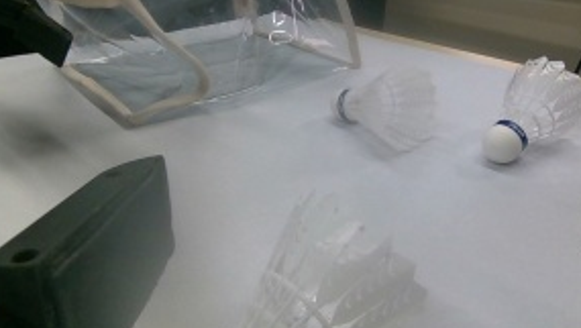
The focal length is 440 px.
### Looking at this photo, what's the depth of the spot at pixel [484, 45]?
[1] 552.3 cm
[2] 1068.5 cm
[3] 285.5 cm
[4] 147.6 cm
[4]

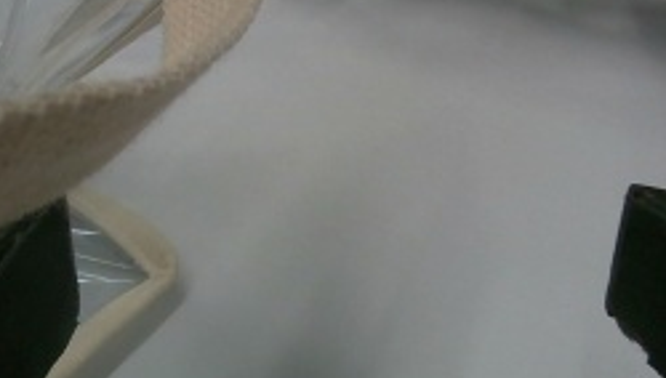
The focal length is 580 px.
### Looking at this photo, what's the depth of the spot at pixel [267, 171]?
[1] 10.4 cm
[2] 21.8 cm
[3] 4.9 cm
[2]

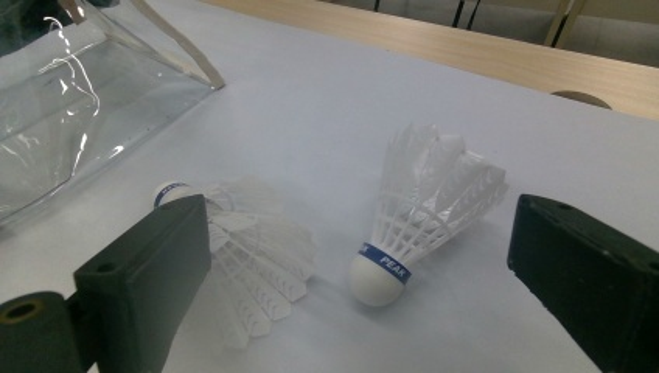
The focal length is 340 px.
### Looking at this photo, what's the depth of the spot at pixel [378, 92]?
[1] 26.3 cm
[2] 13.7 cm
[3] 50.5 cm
[1]

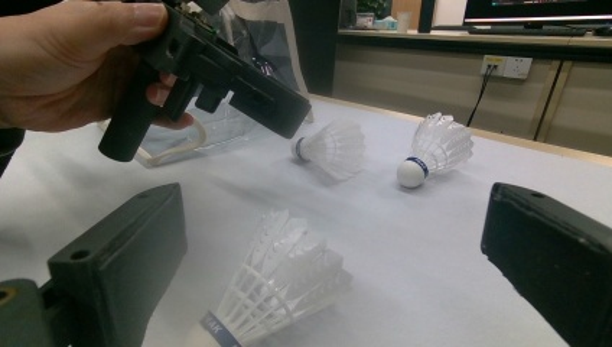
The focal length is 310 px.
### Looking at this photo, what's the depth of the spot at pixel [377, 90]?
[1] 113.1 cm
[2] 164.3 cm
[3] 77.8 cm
[2]

